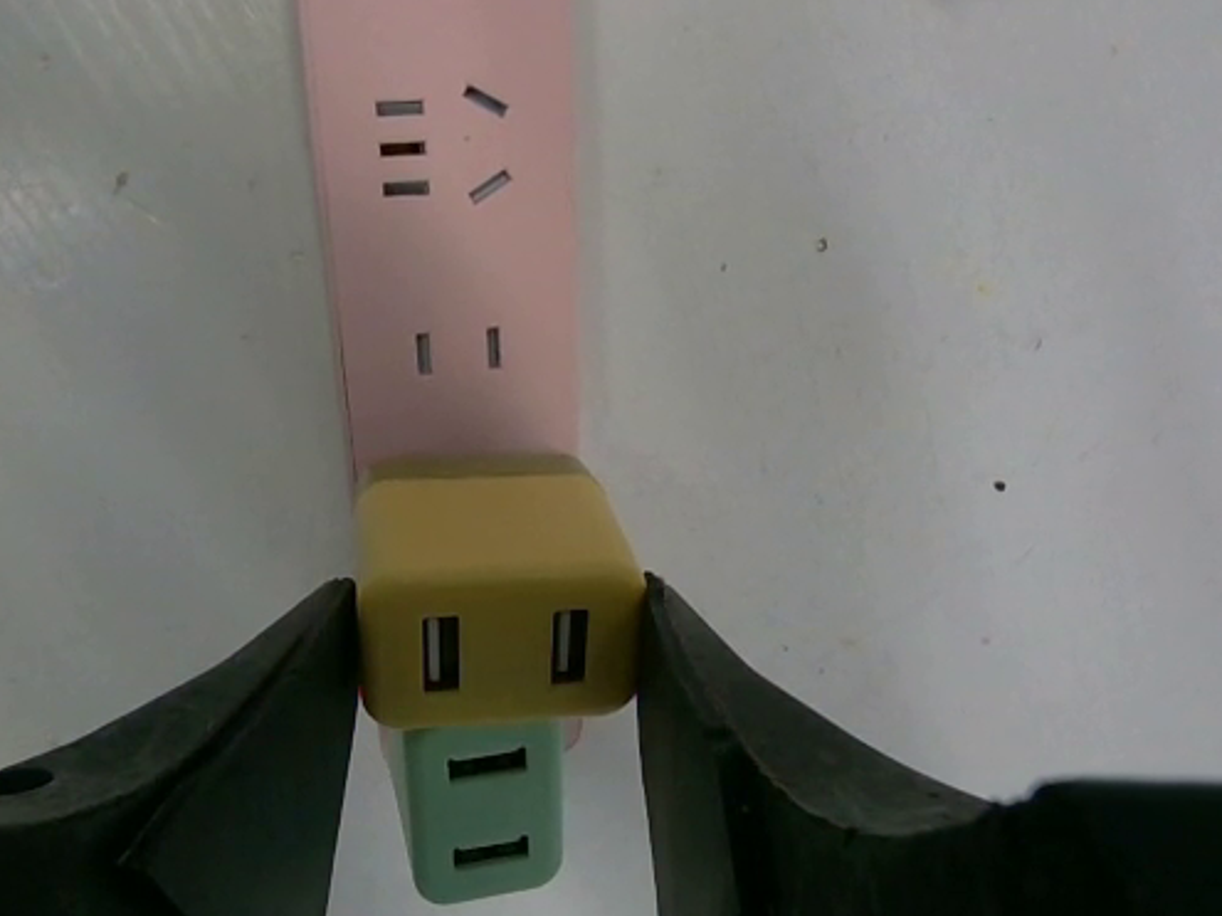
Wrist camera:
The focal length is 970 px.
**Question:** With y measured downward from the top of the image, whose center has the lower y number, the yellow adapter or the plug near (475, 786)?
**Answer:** the yellow adapter

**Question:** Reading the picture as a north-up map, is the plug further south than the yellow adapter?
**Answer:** yes

